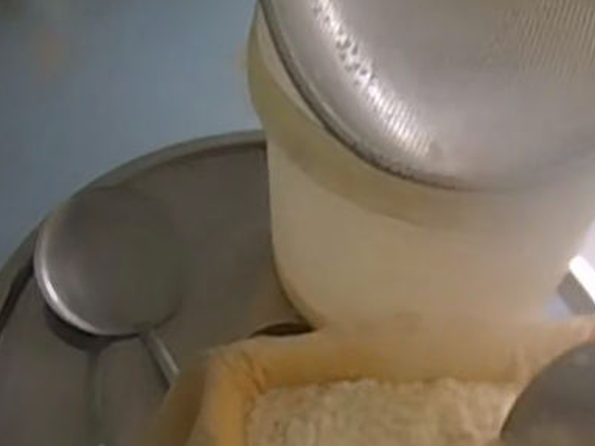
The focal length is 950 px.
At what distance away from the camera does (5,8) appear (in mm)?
2091

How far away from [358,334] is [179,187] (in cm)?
24.4

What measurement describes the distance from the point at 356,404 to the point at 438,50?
0.24 metres

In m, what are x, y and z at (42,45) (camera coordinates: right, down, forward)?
(-0.590, -0.412, 2.127)

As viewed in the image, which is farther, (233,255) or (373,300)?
(233,255)

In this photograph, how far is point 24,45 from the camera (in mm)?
2113

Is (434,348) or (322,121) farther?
(434,348)

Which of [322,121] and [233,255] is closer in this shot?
[322,121]

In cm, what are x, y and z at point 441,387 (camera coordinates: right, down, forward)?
(9.0, 10.6, 64.6)

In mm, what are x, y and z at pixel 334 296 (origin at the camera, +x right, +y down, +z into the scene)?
(25, 54, 732)

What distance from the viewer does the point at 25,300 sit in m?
0.78

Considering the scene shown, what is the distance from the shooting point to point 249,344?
24.89 inches

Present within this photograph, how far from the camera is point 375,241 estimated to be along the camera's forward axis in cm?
67.7

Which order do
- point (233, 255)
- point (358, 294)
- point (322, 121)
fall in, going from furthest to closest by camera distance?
point (233, 255) → point (358, 294) → point (322, 121)

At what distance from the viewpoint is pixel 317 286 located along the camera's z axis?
743 millimetres

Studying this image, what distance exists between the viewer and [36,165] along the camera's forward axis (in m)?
2.11

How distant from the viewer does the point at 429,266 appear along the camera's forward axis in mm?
663

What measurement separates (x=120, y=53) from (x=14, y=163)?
366 mm

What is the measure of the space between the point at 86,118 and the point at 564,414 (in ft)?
5.70

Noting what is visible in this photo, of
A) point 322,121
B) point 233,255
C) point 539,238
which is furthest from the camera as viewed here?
point 233,255

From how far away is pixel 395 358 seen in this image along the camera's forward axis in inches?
25.83

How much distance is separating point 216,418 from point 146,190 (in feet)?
0.90

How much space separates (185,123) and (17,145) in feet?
1.32
